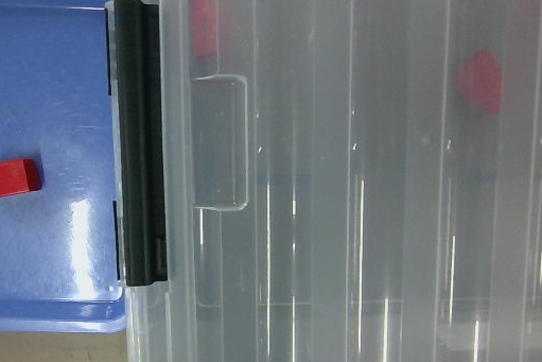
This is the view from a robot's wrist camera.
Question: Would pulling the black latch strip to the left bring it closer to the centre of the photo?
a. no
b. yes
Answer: a. no

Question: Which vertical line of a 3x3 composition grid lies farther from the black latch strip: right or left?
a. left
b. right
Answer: b. right

